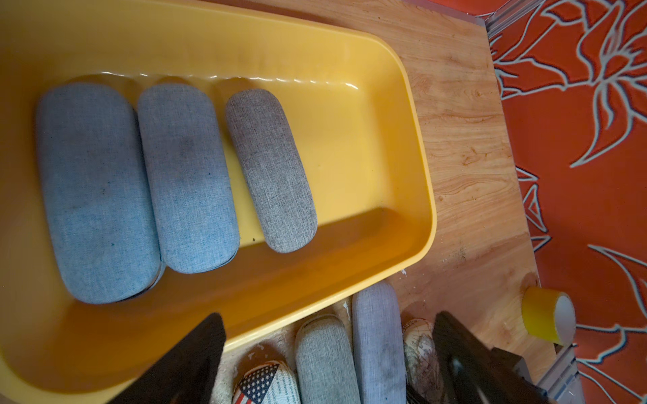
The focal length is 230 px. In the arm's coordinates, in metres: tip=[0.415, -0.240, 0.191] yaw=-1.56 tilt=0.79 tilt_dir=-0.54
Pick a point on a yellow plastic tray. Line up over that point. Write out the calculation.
Yellow plastic tray: pixel (425, 196)
Where the gripper would land: (254, 274)
Offset right in the picture ≈ 0.185 m
Offset up in the picture ≈ 0.081 m
Picture right, in the arm's axes = (cos(yaw), sin(yaw)) = (cos(-1.56), sin(-1.56)) = (0.011, -1.000)
Picture up, in the arm's axes = (-sin(yaw), cos(yaw)) = (1.000, 0.011)
Move = offset right * picture right + offset up * picture up = 0.185 * (0.011, -1.000) + 0.081 * (1.000, 0.011) = (0.083, -0.184) m
Goal = tip + move = (0.415, -0.240) + (0.083, -0.184) = (0.498, -0.424) m
Distance to move = sqrt(0.083^2 + (-0.184)^2) = 0.202 m
Lined up already (within 0.02 m)? 0.202 >= 0.02, so no
